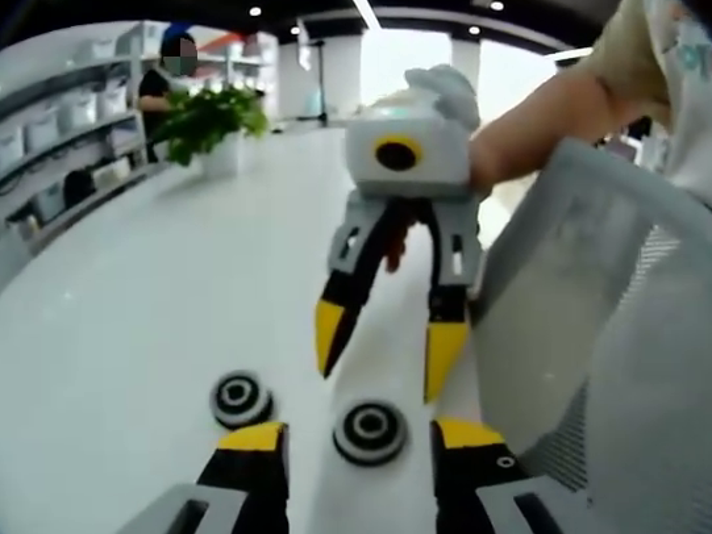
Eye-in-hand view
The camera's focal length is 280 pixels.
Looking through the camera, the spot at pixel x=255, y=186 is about 24 in away.
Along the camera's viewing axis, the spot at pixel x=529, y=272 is 9 in out.
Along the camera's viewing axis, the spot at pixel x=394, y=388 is 7 in out.
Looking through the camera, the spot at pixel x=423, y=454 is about 6 in away.
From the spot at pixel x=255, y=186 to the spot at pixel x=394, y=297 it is 19 in.
